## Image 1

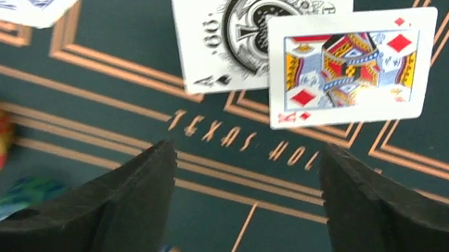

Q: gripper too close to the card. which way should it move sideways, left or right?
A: Left
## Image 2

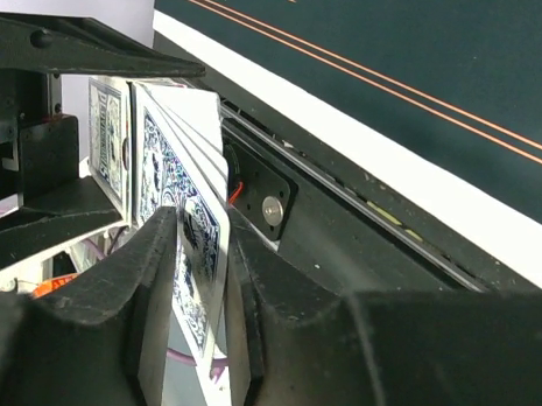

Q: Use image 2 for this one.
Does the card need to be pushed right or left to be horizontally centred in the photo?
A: Right
